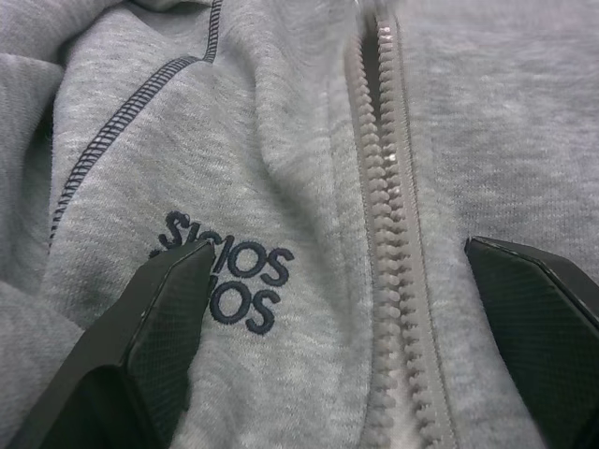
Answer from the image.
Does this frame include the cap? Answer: No.
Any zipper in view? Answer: Yes.
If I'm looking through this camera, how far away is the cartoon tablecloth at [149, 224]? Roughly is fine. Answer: No cartoon tablecloth visible.
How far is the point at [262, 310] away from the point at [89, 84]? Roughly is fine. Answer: Around 0.09 meters.
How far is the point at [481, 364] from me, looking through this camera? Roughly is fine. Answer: Around 0.08 meters.
